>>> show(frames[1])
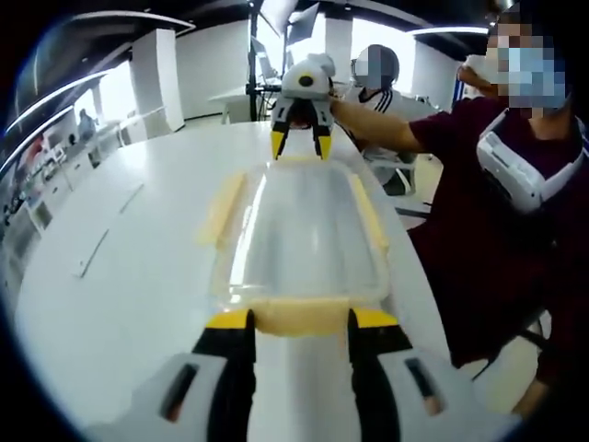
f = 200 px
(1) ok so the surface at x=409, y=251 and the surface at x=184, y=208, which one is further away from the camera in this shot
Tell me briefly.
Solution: Farther: the surface at x=184, y=208
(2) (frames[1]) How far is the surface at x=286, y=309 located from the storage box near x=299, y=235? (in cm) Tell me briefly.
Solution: The distance is about 11cm.
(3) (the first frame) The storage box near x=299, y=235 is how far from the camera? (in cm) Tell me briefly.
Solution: Roughly 22cm.
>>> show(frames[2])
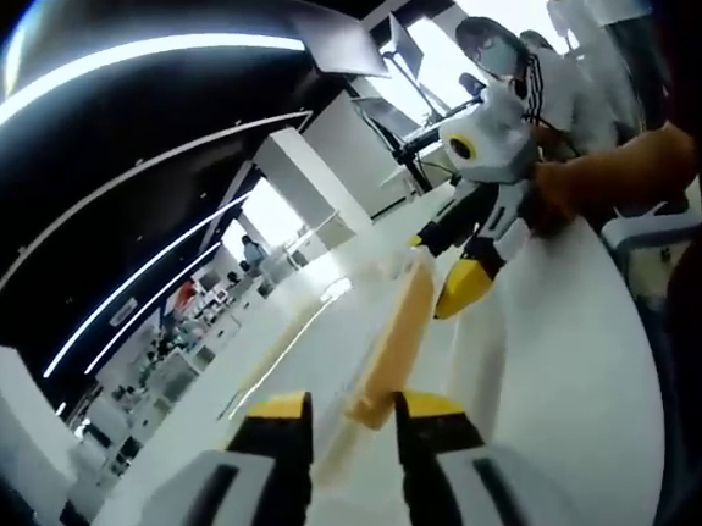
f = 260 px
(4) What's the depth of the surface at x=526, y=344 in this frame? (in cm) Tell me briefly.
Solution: 14cm, roughly.
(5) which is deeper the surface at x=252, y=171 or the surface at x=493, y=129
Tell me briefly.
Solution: I think the surface at x=252, y=171.
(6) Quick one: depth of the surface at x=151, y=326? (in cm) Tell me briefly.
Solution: 474cm or so.
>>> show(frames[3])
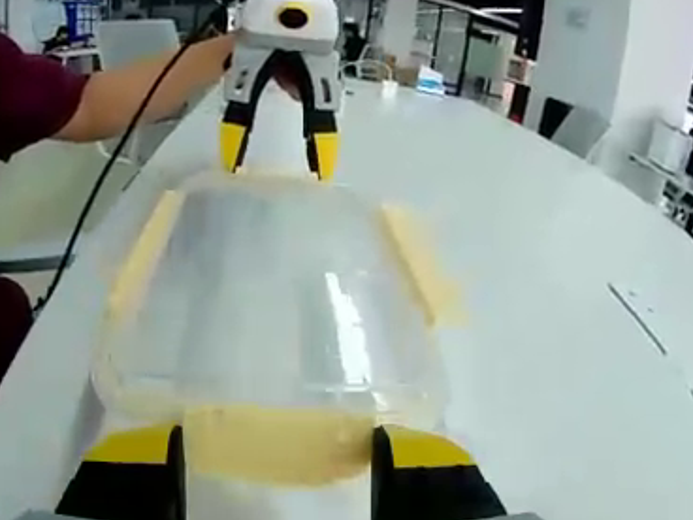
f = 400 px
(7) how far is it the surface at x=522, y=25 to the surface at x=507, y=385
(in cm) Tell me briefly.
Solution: My estimate is 390cm.
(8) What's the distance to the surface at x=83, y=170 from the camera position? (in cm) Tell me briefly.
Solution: Around 235cm.
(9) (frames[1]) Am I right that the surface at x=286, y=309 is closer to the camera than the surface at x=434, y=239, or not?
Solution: yes
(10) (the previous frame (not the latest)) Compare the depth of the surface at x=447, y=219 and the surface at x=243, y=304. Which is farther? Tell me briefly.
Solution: the surface at x=243, y=304
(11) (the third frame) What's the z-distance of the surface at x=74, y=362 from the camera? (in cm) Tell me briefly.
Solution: Around 20cm.
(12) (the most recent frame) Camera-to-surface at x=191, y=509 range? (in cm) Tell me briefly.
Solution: Approximately 15cm.
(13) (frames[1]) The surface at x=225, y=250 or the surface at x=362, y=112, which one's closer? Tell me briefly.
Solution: The surface at x=225, y=250 is closest.
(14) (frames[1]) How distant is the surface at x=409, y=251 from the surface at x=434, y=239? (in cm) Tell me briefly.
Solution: That's roughly 16cm.
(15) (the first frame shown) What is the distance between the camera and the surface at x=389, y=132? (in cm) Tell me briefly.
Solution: Somewhere near 38cm.
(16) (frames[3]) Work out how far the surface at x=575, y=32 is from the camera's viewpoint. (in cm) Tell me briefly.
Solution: Depth: 237cm.
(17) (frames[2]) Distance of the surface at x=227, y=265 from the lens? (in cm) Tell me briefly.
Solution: It's roughly 570cm from the lens.
